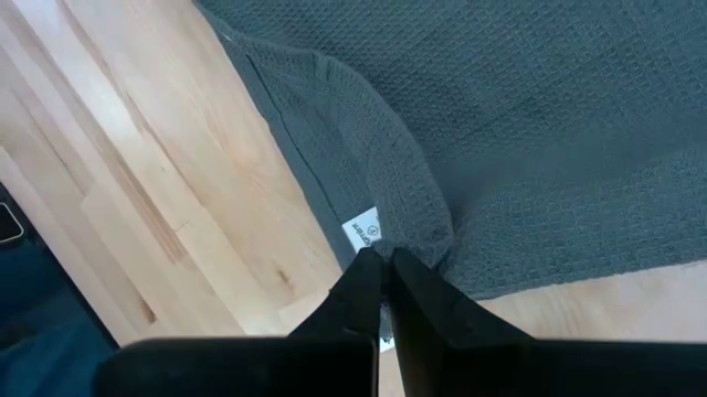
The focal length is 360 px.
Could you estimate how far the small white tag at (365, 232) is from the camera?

215 millimeters

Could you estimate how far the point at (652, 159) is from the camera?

152 millimeters

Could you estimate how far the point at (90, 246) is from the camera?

344 millimeters

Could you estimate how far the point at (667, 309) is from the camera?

171 millimeters

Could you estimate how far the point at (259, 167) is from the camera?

236 millimeters

